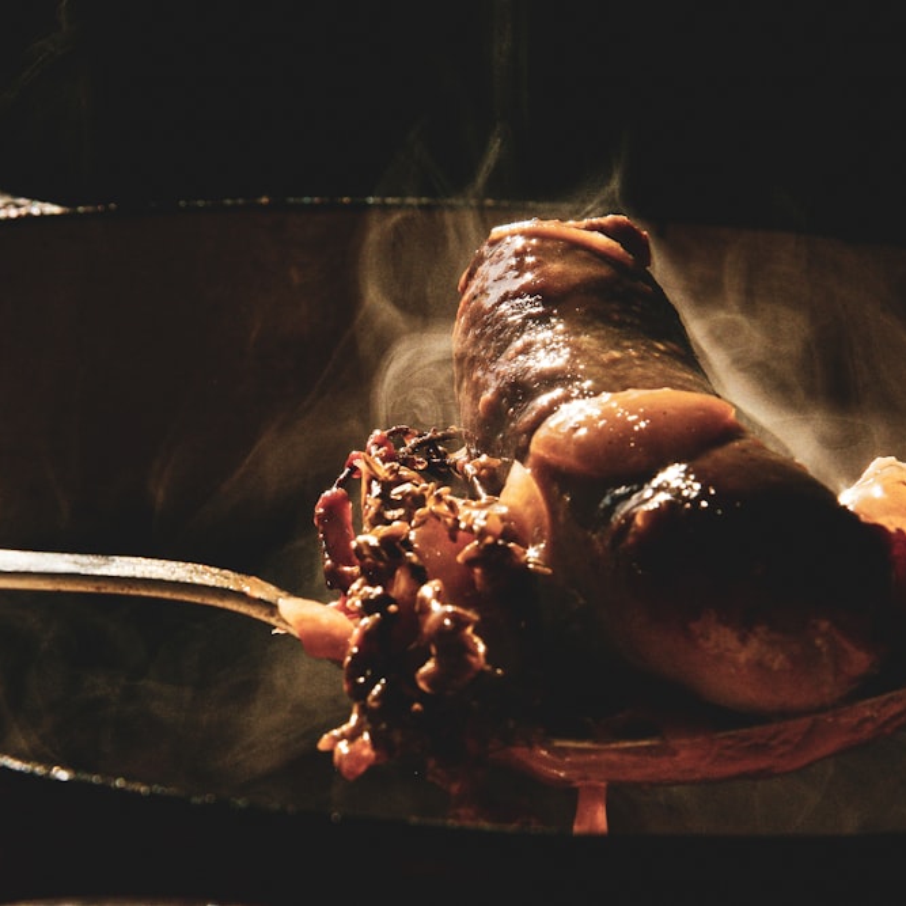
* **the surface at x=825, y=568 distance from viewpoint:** 10.5 inches
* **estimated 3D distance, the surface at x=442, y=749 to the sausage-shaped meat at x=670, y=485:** 2.2 inches
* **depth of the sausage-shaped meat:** 10.8 inches
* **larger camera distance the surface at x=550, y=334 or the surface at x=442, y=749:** the surface at x=550, y=334
